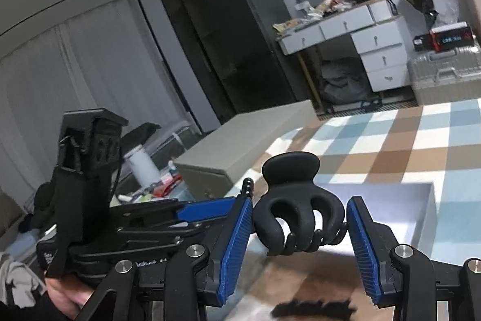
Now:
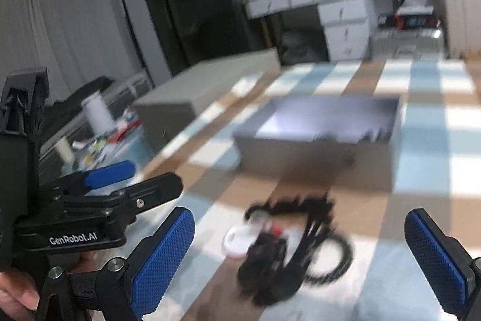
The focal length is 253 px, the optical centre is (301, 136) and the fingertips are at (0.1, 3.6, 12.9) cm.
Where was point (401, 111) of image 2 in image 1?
[435, 192]
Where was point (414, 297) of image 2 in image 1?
out of view
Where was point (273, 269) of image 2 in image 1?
out of view
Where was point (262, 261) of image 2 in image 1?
out of view
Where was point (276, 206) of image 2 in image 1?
[301, 306]
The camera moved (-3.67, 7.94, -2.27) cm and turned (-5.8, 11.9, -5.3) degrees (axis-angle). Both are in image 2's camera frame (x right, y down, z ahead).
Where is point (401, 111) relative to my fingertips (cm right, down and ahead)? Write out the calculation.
Match in image 1: (435, 192)
Lens distortion: too large to triangulate
Estimated depth ≈ 26.2 cm
Right of the camera ≈ 11.0 cm
Down from the camera ≈ -2.7 cm
Offset = (right, down, depth) - fingertips = (11.0, -2.7, 26.2) - (0.1, 3.6, 12.9) = (10.9, -6.3, 13.3) cm
Is that point where the fingertips would close? no
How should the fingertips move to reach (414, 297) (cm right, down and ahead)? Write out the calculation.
Match in image 1: out of view, so can't triangulate
Estimated depth ≈ 14.2 cm
Right of the camera ≈ 8.2 cm
Down from the camera ≈ 11.6 cm
Offset = (right, down, depth) - fingertips = (8.2, 11.6, 14.2) - (0.1, 3.6, 12.9) = (8.1, 8.0, 1.3) cm
Is that point where the fingertips would close? no
